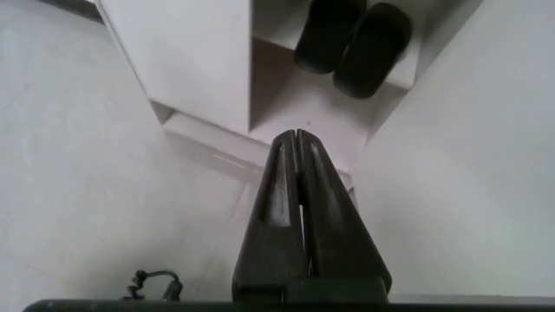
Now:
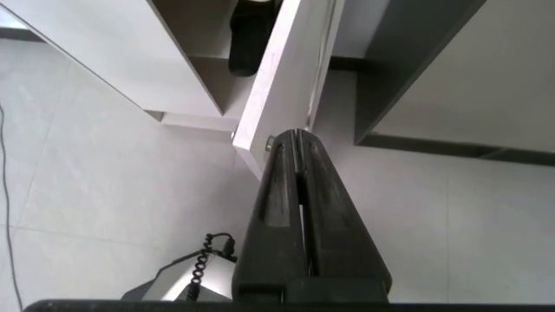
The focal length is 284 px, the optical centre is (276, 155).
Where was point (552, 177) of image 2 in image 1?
out of view
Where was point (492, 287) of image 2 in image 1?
out of view
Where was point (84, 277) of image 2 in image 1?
out of view
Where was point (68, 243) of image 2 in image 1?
out of view
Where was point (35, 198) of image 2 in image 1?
out of view
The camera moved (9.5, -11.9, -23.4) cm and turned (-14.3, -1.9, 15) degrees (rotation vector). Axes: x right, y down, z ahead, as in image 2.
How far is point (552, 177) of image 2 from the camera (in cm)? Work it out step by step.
Match in image 1: out of view, so can't triangulate
Depth by eye ~ 96.8 cm
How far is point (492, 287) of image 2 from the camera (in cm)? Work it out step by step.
Match in image 1: out of view, so can't triangulate
Depth by eye ~ 93.0 cm
